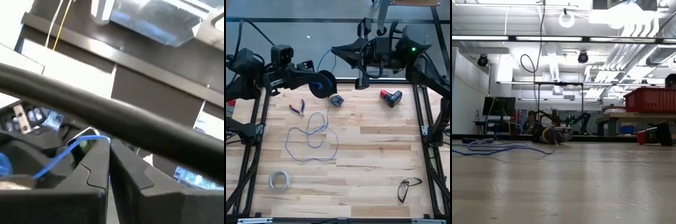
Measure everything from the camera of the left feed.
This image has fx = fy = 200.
Point [122, 86] is how far from the camera? approximately 10.8 feet
distance camera point [14, 157] approximately 0.5 feet
Say whether point [168, 39] is located less than 6 feet from the camera that shot this. Write 1 for yes and 0 for no. 0
Which one is farther, camera-wise: point [56, 48] or point [192, 18]? point [56, 48]
